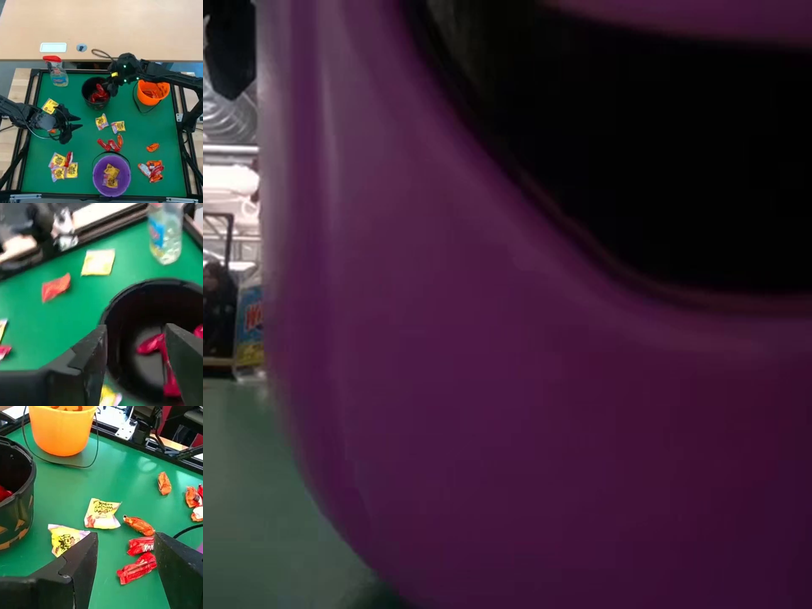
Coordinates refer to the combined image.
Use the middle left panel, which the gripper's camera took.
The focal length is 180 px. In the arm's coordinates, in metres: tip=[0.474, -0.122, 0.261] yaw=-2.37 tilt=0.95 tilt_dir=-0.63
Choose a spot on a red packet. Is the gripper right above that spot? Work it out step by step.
Red packet: at (152, 343)
Spot straight below the gripper: (157, 389)
Error right in the image ≈ 0.002 m
Error up in the image ≈ 0.074 m
Image right, in the arm's axes = (cos(yaw), sin(yaw)) = (cos(-2.37), sin(-2.37)) = (-0.717, -0.697)
Image up, in the arm's axes = (-sin(yaw), cos(yaw)) = (0.697, -0.717)
Move = error right × image right + error up × image up = 0.002 × (-0.717, -0.697) + 0.074 × (0.697, -0.717) = (0.050, -0.054) m
Target = tip + move = (0.474, -0.122) + (0.050, -0.054) = (0.524, -0.176) m
Length of the move = √(0.050² + (-0.054)²) = 0.074 m
Lined up (within 0.02 m)? 0.074 ≥ 0.02, so no
